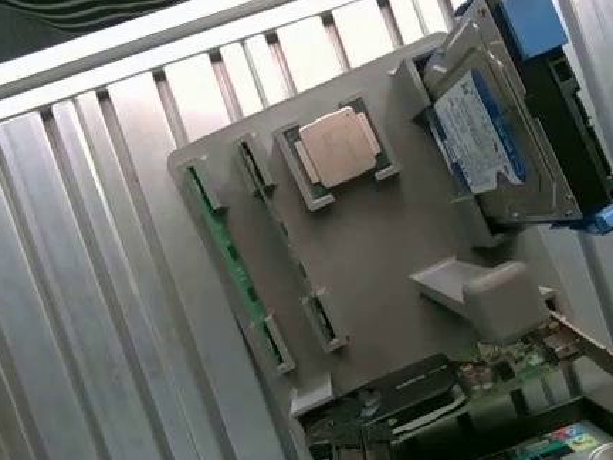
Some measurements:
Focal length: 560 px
**What's the length of the vector from point column 508, row 300 to the ram at pixel column 224, row 249, in centimetres?**
I get 18.0 centimetres.

**Give the range difference of point column 57, row 206 relative to point column 460, row 381. Measure in centimetres.**
It's 7.2 centimetres deeper.

**Estimate the true distance between point column 436, row 137 and point column 460, row 381. Measure in centimetres.**
Best guess: 15.3 centimetres.

**I'm trying to figure out if point column 117, row 436 or point column 508, row 300 is closer to the camera. Which?**
The nearer one is point column 508, row 300.

**please estimate depth for the ram at pixel column 224, row 249
Measure in centimetres.**
I'd estimate 35.0 centimetres.

